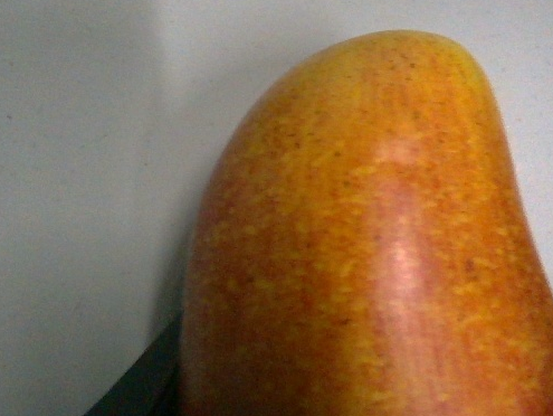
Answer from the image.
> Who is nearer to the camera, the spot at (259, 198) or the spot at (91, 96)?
I'd say the spot at (259, 198).
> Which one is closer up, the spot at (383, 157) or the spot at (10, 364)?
I'd say the spot at (383, 157).
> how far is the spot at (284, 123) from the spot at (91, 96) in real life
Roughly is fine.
roughly 7 centimeters
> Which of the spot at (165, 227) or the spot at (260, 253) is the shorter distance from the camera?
That's the spot at (260, 253).
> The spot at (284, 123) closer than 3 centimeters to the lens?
no
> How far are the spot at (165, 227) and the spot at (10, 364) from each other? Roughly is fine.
They're about 5 centimeters apart.
